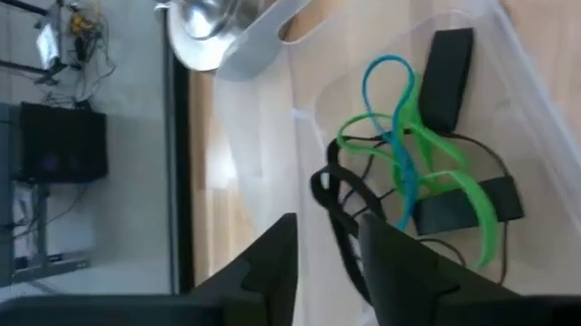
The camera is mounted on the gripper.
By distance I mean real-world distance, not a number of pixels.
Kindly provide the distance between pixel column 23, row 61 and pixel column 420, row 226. 4.0 m.
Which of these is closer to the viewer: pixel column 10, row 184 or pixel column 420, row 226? Pixel column 420, row 226.
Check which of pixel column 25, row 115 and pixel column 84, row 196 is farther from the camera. Pixel column 84, row 196.
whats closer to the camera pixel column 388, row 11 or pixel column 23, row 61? Pixel column 388, row 11.
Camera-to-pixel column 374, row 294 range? 0.1 m.
